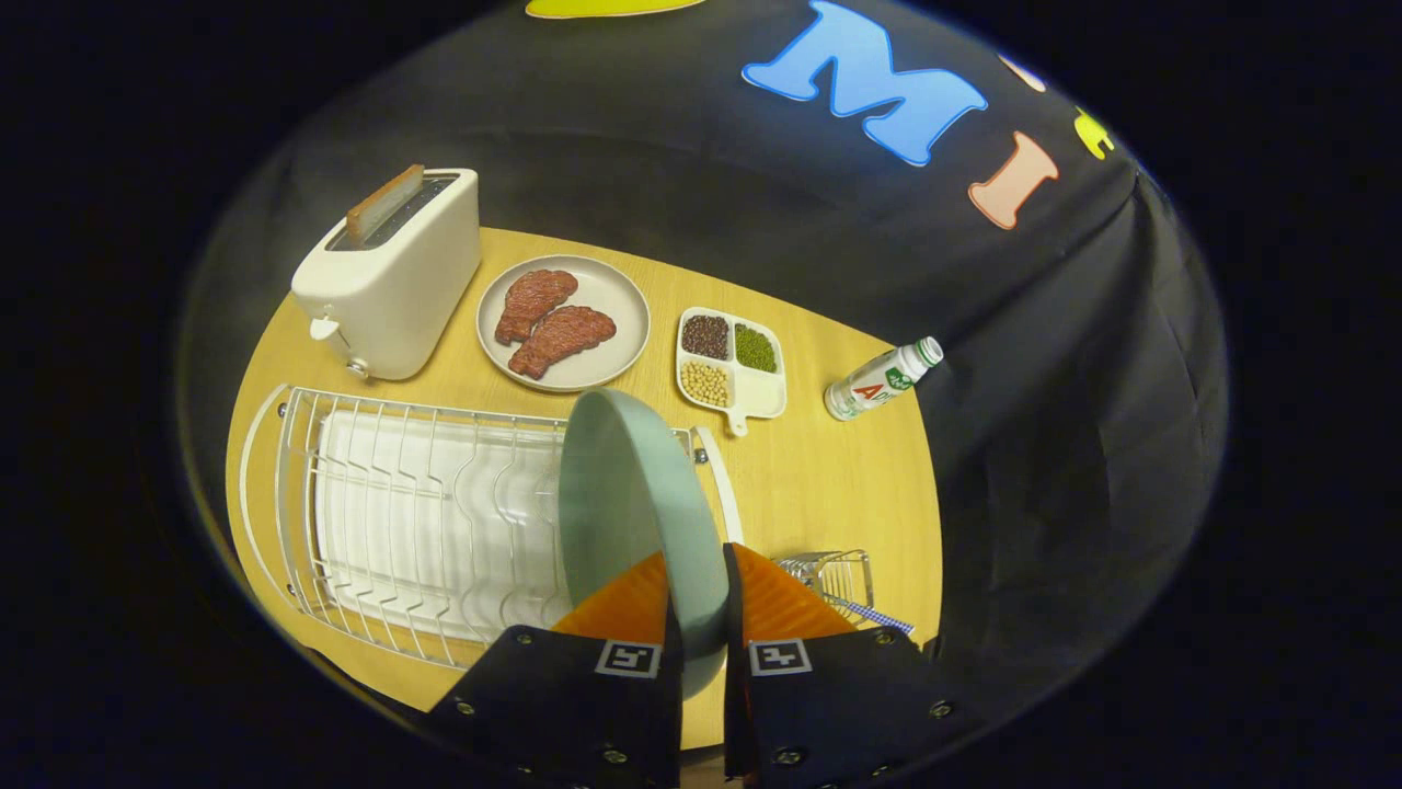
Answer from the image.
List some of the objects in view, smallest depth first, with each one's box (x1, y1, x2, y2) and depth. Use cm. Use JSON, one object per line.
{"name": "steak", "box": [508, 306, 617, 380], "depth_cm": 36.1}
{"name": "steak", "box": [495, 270, 578, 345], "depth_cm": 36.3}
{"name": "white bottle", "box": [825, 336, 943, 421], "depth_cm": 41.1}
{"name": "round white plate", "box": [476, 254, 651, 392], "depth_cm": 42.0}
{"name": "white divided dish", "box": [675, 307, 786, 436], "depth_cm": 44.9}

